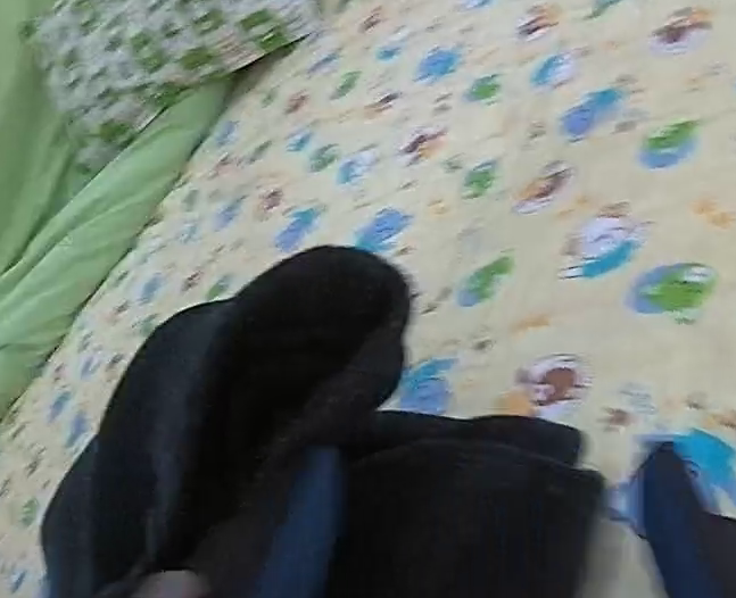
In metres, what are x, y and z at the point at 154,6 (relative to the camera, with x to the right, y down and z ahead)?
(-0.217, -0.279, 0.620)

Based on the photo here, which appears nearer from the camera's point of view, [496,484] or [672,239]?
[496,484]

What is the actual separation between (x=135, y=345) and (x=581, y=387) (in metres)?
0.398

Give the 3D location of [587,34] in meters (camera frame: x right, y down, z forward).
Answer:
(0.107, -0.133, 0.322)

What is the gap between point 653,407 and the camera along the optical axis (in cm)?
17.1

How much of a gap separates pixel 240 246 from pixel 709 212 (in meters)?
0.339

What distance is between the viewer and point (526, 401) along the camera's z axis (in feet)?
0.678

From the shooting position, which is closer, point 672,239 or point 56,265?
point 672,239

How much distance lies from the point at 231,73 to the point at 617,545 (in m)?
0.675

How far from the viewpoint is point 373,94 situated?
465 mm

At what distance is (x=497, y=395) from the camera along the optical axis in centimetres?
21.9

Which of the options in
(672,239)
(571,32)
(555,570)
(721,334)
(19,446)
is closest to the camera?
(555,570)

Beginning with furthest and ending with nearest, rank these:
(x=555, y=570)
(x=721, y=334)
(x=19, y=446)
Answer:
(x=19, y=446), (x=721, y=334), (x=555, y=570)

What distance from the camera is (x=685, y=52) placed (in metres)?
0.258

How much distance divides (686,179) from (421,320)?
12.3 cm

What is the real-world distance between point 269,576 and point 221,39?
0.615 m

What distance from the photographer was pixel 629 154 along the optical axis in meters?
0.252

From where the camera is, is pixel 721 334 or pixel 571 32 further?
pixel 571 32

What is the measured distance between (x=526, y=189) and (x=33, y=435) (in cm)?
48.3

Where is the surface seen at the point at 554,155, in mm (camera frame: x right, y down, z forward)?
(81, -63, 295)

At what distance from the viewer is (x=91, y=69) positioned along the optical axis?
2.210 feet

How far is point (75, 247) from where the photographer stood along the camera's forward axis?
2.186 ft

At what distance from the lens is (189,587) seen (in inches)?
3.17
